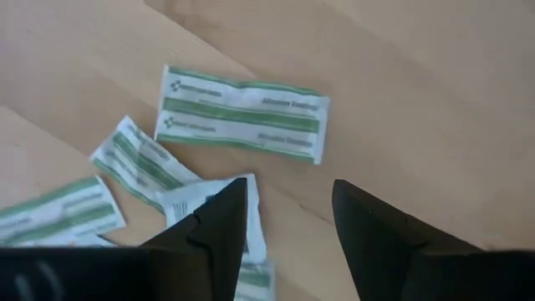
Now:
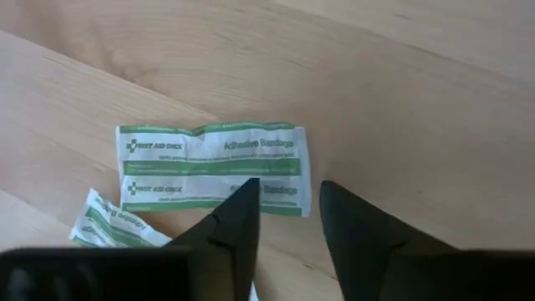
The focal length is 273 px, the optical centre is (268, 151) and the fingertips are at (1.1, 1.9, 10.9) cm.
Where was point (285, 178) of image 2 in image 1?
[305, 133]
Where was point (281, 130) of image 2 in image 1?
[311, 96]
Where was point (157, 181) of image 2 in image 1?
[193, 120]
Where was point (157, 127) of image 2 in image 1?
[204, 74]
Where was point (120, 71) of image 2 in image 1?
[181, 20]
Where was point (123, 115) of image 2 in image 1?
[172, 57]
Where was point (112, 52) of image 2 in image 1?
[178, 2]
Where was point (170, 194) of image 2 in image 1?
[204, 132]
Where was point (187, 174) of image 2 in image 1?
[222, 118]
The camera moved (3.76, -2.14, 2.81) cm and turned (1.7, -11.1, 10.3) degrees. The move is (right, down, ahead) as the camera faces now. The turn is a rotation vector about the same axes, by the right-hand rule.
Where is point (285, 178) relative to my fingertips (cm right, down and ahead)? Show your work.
Match in image 1: (305, 133)
Lens distortion: small
Corrected for the turn = (305, 133) rotated by (-1.7, 11.1, -10.3) degrees = (357, 129)
Disparity in x = 357 - 285 = 72 px
Pixels from centre = 357 - 268 = 89 px
Depth = (focal length * move right - pixels from centre * move ahead) / disparity = (273 * 3.76 - 89 * 2.81) / 72 = (1026.48 - 250.09) / 72 = 776.39 / 72 = 10.8 cm
Right of the camera = (x - centre x) * depth / focal length = (285 - 268) * 10.8 / 273 = 0.7 cm
Down from the camera = (y - centre y) * depth / focal length = (178 - 151) * 10.8 / 273 = 1.1 cm
From the fingertips = (right, down, depth) - fingertips = (0.7, 1.1, 10.8) - (1.1, 1.9, 10.9) = (-0.4, -0.8, -0.1) cm
Between the fingers? yes
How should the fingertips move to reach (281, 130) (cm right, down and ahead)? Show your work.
Match in image 1: (311, 96)
Lens distortion: small
Corrected for the turn = (311, 96) rotated by (-1.7, 11.1, -10.3) degrees = (356, 90)
Disparity in x = 356 - 281 = 75 px
Pixels from centre = 356 - 268 = 88 px
Depth = (focal length * move right - pixels from centre * move ahead) / disparity = (273 * 3.76 - 88 * 2.81) / 75 = (1026.48 - 247.28) / 75 = 779.2 / 75 = 10.4 cm
Right of the camera = (x - centre x) * depth / focal length = (281 - 268) * 10.4 / 273 = 0.5 cm
Down from the camera = (y - centre y) * depth / focal length = (130 - 151) * 10.4 / 273 = -0.8 cm
From the fingertips = (right, down, depth) - fingertips = (0.5, -0.8, 10.4) - (1.1, 1.9, 10.9) = (-0.6, -2.7, -0.5) cm
Between the fingers? no
